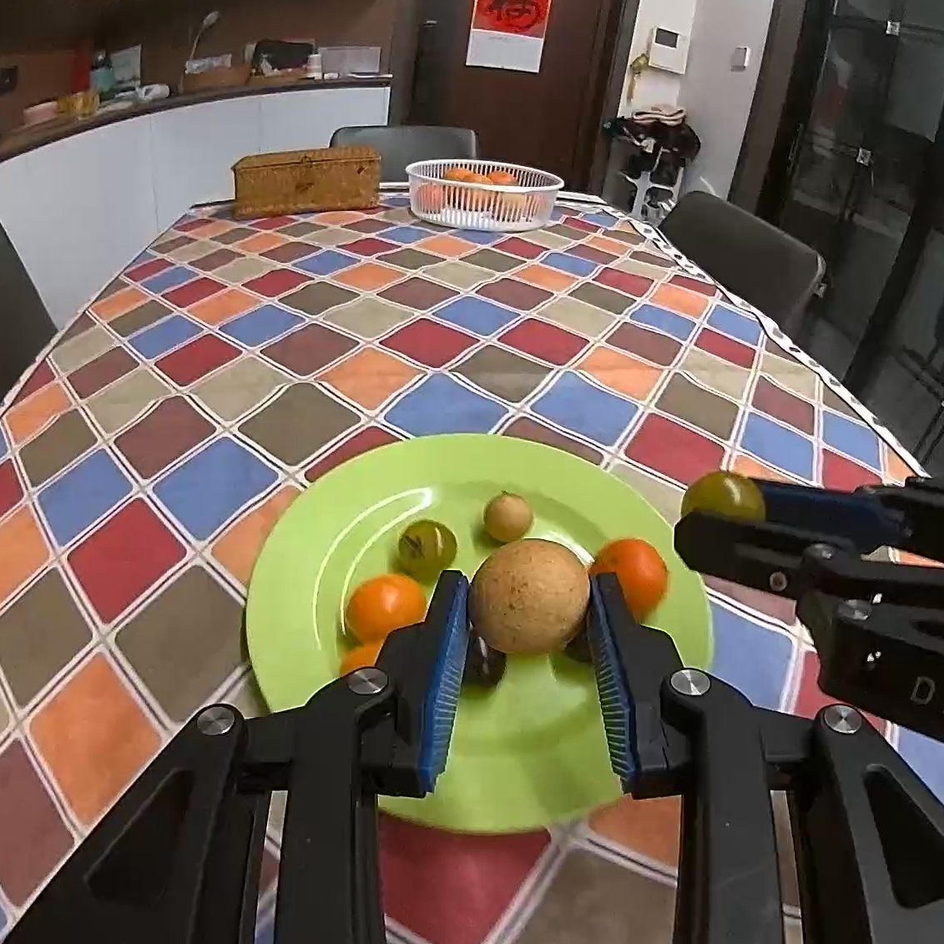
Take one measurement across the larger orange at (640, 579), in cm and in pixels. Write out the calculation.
Physical size ≈ 3.7 cm
Edge pixels: (606, 545), (661, 600)
Size in pixels = sqrt((661 - 606)^2 + (600 - 545)^2) = 78 px
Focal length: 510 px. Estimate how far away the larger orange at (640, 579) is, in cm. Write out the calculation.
Depth = focal length * physical size / size in pixels = 510 * 3.7 / 78 = 24.2 cm
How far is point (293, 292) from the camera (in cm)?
48.3
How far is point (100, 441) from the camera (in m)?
0.280
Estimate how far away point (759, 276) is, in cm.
64.2
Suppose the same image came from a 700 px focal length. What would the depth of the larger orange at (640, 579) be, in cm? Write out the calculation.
Depth = focal length * physical size / size in pixels = 700 * 3.7 / 78 = 33.2 cm
